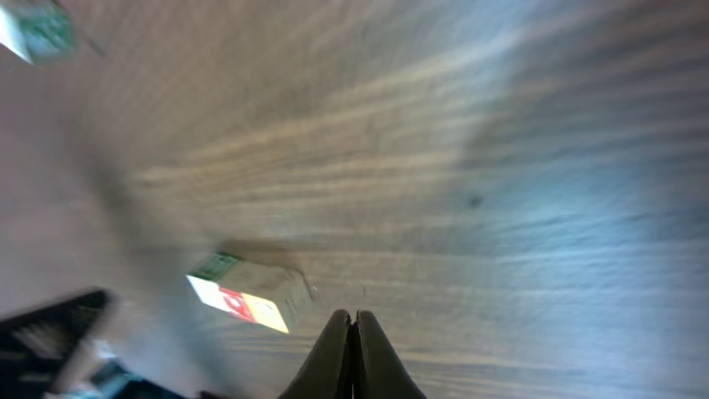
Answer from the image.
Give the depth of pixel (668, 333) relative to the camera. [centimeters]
Pixel (668, 333) sits about 14.0 cm away.

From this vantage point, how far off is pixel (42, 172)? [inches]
I'd estimate 16.5 in.

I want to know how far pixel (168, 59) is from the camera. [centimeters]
Estimated at 20.2 cm.

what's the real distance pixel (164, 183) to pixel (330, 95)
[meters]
About 0.188 m, straight-line.

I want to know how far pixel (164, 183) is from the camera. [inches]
Pixel (164, 183) sits about 11.1 in away.

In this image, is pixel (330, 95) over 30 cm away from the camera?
nope

